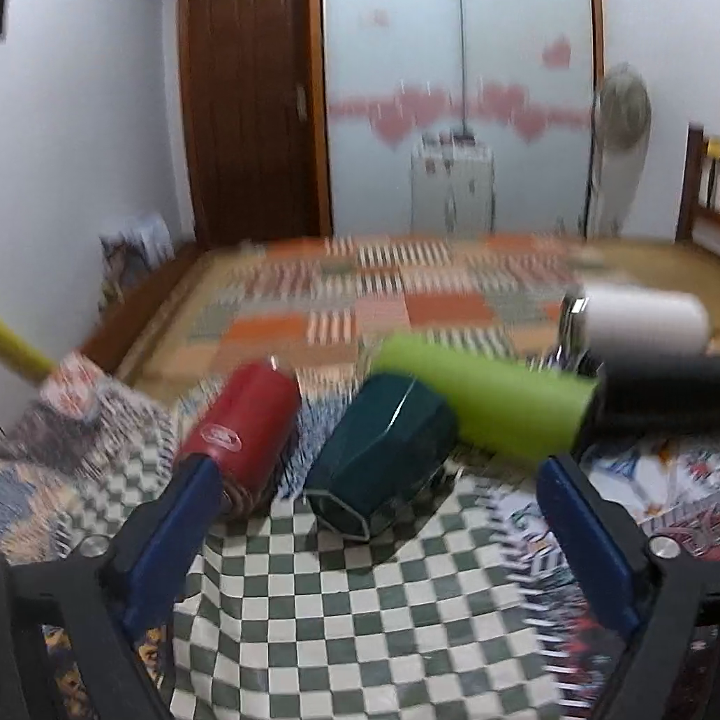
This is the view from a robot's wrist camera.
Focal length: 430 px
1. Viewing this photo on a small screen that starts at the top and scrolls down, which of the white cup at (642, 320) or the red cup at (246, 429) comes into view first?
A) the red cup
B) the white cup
B) the white cup
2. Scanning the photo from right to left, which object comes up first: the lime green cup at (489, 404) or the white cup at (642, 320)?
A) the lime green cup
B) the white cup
B) the white cup
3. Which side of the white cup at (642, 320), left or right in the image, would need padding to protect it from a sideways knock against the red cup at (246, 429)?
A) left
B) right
A) left
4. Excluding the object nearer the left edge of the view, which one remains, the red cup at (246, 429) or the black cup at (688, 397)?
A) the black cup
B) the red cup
A) the black cup
